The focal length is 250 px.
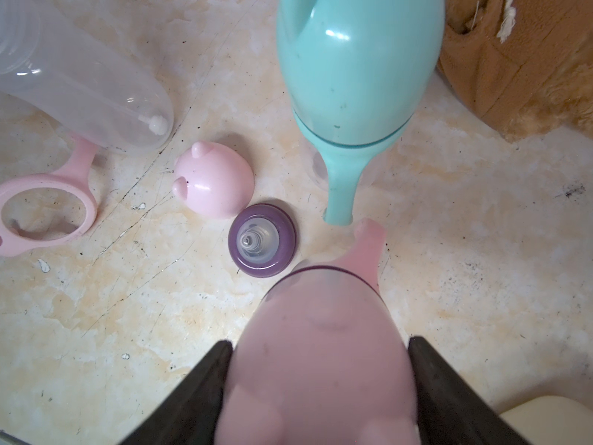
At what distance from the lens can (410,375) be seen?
0.264 ft

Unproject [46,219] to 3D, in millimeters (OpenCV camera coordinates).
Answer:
(-267, -3, 293)

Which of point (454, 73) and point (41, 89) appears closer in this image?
point (41, 89)

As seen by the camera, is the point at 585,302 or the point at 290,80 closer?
the point at 290,80

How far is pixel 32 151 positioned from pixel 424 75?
399 millimetres

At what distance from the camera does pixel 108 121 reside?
0.736ft

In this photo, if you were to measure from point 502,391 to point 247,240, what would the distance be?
27.6 centimetres

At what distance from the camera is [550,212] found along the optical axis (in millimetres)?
227

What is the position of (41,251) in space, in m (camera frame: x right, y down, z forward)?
(-0.270, 0.028, 0.291)

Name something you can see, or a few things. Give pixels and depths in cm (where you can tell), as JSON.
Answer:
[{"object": "pink handle ring", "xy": [40, 207]}, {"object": "purple teat collar", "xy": [261, 240], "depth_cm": 23.0}, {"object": "loose pink cap", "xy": [214, 185], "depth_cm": 22.6}]

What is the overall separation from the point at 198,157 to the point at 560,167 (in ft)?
1.144

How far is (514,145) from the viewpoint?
9.20 inches

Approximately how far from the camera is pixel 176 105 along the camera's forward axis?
28.4 centimetres

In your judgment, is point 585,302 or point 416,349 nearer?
point 416,349

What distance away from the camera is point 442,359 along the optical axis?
0.255ft

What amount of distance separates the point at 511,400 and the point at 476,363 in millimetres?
44

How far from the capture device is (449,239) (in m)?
0.238

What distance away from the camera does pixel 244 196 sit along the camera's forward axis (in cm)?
25.2
